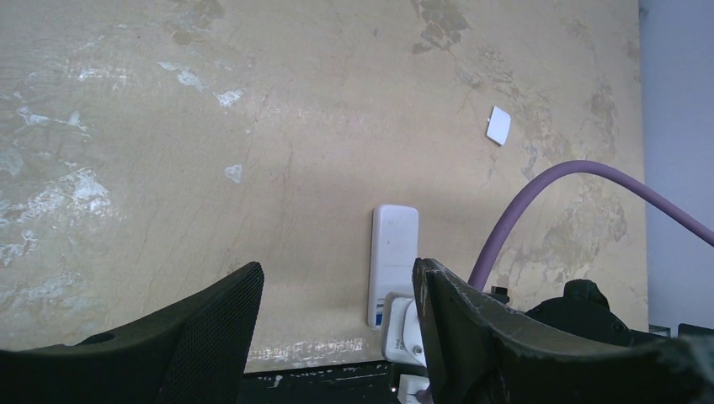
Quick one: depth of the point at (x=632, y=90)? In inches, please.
28.2 inches
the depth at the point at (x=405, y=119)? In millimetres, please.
430 millimetres
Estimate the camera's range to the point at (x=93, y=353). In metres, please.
0.061 metres
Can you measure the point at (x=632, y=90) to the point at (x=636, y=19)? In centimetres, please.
16.4 centimetres
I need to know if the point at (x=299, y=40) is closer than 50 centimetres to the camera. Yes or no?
Yes
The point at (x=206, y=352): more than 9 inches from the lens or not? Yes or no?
No
